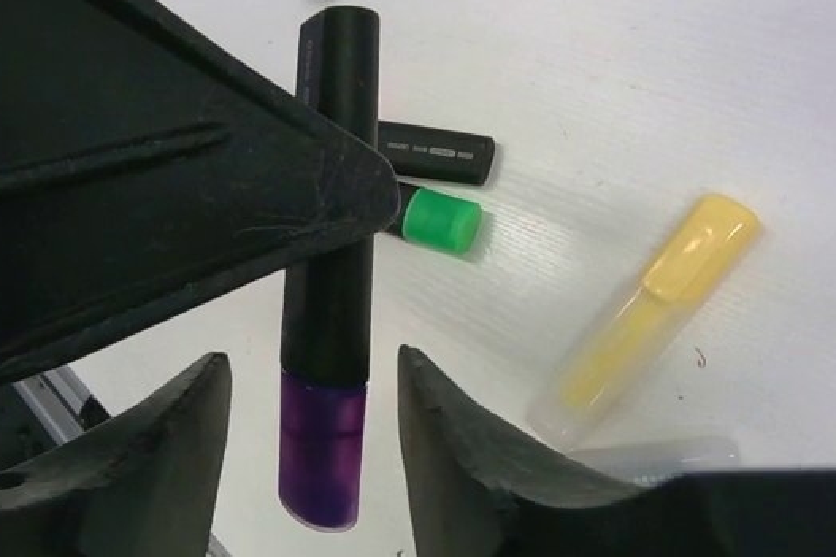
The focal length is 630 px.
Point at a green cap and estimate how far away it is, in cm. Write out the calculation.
Position in the image: (443, 222)
Edge pixels: (434, 246), (449, 196)
Size in pixels = sqrt((449 - 434)^2 + (246 - 196)^2) = 52 px
Real size ≈ 2.5 cm
Distance from the camera = focal length * real size / size in pixels = 630 * 2.5 / 52 = 30.3 cm
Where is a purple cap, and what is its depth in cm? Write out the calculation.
Position in the image: (322, 418)
Edge pixels: (280, 450), (360, 456)
Size in pixels = sqrt((360 - 280)^2 + (456 - 450)^2) = 80 px
Real size ≈ 1.7 cm
Distance from the camera = focal length * real size / size in pixels = 630 * 1.7 / 80 = 13.4 cm
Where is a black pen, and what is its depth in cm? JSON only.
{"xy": [325, 307], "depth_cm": 12.1}
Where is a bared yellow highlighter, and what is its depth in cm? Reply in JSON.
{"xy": [646, 318], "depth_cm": 23.9}
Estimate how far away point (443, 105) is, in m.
0.321
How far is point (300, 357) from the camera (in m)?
0.124
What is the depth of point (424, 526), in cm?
10.6
